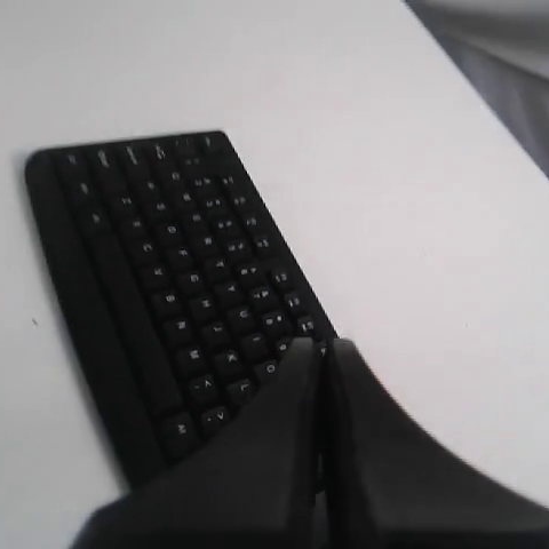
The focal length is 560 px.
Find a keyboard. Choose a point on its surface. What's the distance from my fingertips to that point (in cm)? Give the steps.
Where the fingertips would meet: pixel (322, 409), depth ≈ 12.0 cm
Keyboard: pixel (184, 292), depth ≈ 34.1 cm
Forward = object depth − fingertip depth = 34.1 − 12.0 = 22.1 cm
Right of the fingertips ≈ -8.0 cm
Down from the fingertips ≈ -0.9 cm
Distance = √(forward² + right² + down²) = √(22.1² + (-8.0)² + (-0.9)²) = 23.5 cm
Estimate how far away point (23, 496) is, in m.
0.270
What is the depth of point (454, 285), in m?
0.462
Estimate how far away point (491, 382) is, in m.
0.417
